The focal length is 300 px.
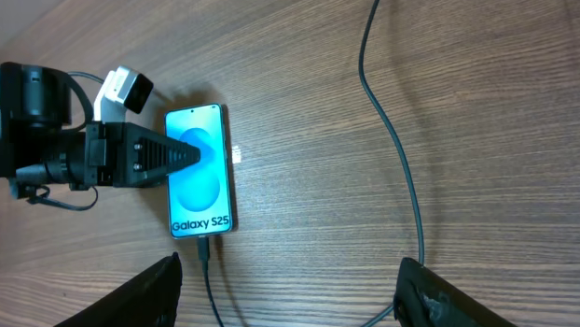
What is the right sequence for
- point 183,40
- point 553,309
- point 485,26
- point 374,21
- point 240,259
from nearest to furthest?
point 553,309 < point 485,26 < point 374,21 < point 240,259 < point 183,40

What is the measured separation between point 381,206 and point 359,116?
0.08 m

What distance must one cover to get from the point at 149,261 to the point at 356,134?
298 millimetres

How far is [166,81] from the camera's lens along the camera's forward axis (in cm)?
40.2

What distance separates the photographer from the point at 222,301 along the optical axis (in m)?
0.32

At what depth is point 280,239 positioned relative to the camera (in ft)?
0.97

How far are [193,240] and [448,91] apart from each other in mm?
300

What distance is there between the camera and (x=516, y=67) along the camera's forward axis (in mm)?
222

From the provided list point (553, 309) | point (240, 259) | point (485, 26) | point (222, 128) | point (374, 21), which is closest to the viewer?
point (553, 309)

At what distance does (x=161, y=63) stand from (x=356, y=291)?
37.2 centimetres

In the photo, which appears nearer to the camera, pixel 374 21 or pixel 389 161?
pixel 389 161

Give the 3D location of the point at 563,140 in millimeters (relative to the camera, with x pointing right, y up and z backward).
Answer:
(187, 16, -205)

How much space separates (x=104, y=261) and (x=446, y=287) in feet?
1.53

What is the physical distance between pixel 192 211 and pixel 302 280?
0.14m

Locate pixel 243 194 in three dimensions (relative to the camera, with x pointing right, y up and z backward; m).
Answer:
(-0.049, -0.033, -0.322)

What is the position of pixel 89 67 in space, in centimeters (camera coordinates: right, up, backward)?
(-33.4, 15.9, -49.7)

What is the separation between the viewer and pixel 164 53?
0.41 m

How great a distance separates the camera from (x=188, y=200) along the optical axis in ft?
1.08

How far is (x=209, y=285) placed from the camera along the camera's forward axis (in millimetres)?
322

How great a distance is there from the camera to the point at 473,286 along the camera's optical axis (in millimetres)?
219

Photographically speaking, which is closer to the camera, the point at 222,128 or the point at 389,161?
the point at 389,161

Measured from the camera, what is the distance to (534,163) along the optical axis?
0.691ft
